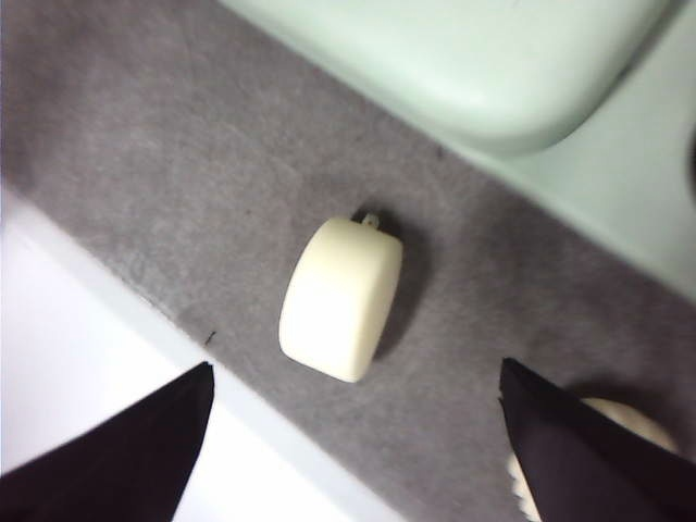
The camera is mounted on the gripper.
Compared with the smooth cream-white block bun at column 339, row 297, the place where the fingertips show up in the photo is lower.
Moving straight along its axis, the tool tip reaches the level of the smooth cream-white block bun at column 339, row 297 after 5.9 cm.
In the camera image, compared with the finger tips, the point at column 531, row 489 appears lower.
